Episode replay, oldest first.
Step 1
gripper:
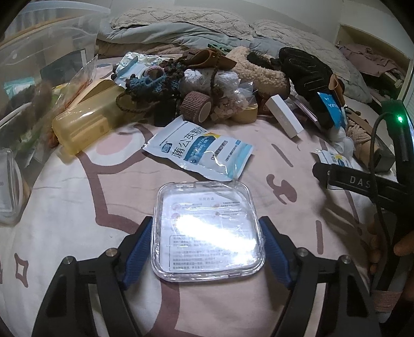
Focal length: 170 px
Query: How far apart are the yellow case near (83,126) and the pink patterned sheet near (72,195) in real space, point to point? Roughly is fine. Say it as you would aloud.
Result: eighty-nine millimetres
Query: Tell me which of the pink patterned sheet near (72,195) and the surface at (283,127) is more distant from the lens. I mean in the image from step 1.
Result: the surface at (283,127)
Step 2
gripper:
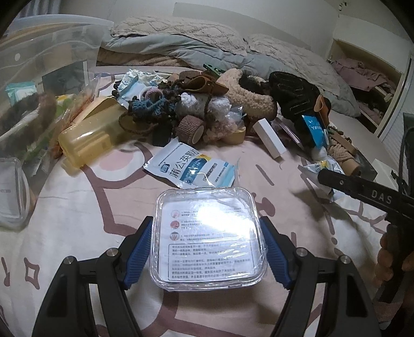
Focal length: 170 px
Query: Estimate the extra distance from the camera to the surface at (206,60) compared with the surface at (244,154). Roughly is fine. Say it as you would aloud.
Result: three hundred seventy-three millimetres
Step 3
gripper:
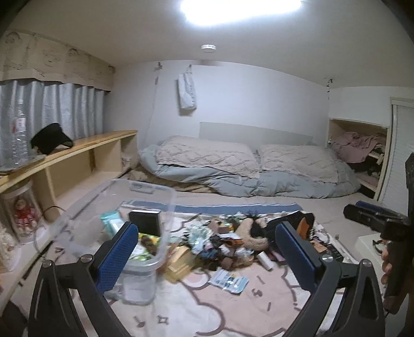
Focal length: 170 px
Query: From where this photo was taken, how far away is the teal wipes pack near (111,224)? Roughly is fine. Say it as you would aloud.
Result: four hundred fifty-nine millimetres
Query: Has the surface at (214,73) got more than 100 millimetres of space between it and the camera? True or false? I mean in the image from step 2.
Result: true
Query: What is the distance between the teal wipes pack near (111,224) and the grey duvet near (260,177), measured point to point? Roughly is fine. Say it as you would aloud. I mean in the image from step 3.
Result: eight hundred seventy-four millimetres
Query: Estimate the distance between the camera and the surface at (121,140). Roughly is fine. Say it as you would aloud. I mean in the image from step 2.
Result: two hundred fourteen millimetres
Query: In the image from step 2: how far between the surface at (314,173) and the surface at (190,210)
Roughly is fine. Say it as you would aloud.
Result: one hundred sixty-one millimetres
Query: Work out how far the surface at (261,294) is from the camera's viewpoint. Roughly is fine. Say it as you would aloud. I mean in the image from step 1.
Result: eighty millimetres
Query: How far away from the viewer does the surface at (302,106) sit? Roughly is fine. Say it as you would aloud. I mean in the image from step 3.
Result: one thousand three hundred forty-nine millimetres
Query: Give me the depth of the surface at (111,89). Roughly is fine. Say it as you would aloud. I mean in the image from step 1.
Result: one hundred seventy-three millimetres
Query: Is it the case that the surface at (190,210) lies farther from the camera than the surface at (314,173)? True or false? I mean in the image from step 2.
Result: false
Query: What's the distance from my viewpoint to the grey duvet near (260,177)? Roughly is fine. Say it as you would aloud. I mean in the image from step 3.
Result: one thousand seventeen millimetres
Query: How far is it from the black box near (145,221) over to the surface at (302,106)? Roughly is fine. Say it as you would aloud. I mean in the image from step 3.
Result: one thousand six hundred twenty-nine millimetres
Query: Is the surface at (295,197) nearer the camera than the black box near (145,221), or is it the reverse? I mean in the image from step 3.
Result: the black box near (145,221)
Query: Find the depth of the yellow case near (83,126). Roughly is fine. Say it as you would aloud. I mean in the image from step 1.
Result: one hundred fifty-two millimetres
